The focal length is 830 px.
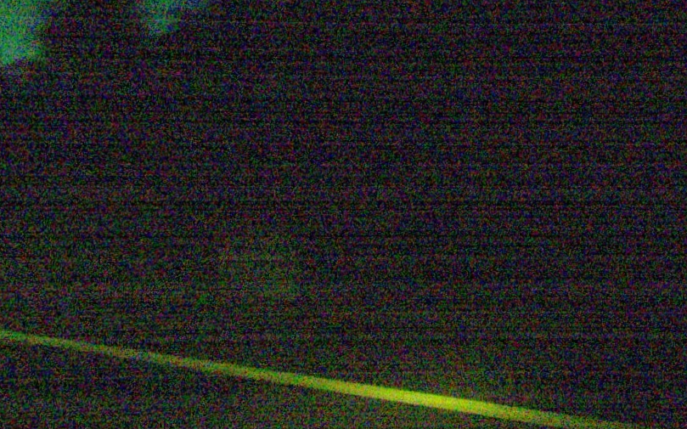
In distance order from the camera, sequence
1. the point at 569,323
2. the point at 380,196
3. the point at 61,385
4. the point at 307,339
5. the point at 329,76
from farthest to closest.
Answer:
the point at 329,76
the point at 380,196
the point at 569,323
the point at 307,339
the point at 61,385

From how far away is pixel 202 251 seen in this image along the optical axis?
1914 cm

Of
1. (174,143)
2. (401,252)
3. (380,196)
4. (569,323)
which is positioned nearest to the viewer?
(569,323)

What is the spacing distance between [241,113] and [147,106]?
8.58 m

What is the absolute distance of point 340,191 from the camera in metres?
20.2

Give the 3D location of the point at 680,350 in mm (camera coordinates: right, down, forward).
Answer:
(3323, 1321, 7872)

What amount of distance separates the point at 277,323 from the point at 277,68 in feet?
56.8

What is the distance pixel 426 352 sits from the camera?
330 inches

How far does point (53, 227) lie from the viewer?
22.1 meters

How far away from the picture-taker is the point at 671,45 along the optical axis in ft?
59.7

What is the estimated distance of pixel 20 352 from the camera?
929 cm

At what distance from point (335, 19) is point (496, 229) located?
11.2m

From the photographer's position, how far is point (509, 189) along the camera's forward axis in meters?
17.0

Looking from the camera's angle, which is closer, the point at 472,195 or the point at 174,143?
the point at 472,195

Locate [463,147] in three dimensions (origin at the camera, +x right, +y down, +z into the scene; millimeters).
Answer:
(2816, -1526, 19628)

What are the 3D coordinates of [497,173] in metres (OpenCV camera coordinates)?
(3.36, -0.85, 18.18)

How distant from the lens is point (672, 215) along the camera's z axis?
13386 mm

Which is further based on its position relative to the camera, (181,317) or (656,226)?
(656,226)

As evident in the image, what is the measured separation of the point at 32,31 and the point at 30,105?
962 cm

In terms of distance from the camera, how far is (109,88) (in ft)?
109

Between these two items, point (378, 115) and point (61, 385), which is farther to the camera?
point (378, 115)

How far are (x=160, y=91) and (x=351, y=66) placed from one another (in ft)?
43.7

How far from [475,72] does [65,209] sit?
1283 cm
